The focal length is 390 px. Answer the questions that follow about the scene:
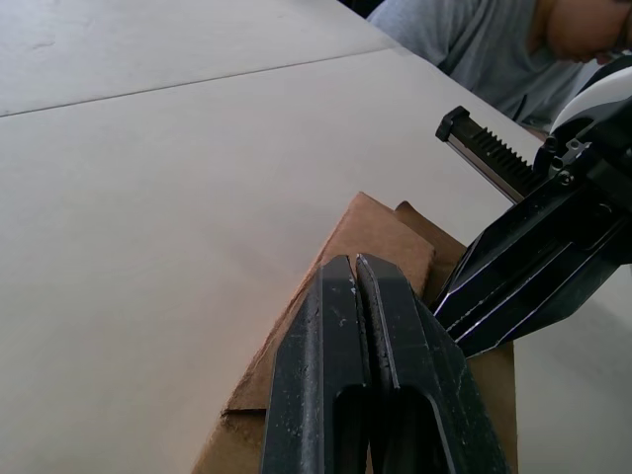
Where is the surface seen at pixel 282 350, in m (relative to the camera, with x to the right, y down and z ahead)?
(-0.006, 0.019, 0.066)

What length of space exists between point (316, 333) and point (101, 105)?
0.22m

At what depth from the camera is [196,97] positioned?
0.866 ft

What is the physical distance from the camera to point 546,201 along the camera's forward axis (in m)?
0.12

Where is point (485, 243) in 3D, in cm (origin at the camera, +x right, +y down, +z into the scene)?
(4.8, 0.2, 10.9)

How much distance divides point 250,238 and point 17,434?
4.47 inches

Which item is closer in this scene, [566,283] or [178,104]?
[566,283]

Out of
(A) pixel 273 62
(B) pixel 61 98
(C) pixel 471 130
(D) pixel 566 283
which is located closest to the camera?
(D) pixel 566 283

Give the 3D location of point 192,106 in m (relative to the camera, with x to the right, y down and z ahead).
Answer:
(-0.081, -0.086, 0.255)

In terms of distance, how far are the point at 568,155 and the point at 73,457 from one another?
179mm

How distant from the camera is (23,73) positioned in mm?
215

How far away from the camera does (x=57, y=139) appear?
190mm

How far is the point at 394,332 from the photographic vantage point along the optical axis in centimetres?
6.4

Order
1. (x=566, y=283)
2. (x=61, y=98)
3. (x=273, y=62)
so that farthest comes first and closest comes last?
(x=273, y=62) > (x=61, y=98) > (x=566, y=283)

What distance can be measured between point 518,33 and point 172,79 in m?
0.71

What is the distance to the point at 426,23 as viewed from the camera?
661mm

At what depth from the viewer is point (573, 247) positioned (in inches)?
4.25

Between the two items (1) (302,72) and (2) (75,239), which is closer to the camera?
(2) (75,239)

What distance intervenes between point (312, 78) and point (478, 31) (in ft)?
1.64

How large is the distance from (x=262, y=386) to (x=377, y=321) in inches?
1.36

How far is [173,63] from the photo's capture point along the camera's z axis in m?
0.28

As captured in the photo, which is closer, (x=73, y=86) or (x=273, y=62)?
(x=73, y=86)

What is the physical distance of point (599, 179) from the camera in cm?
11.0
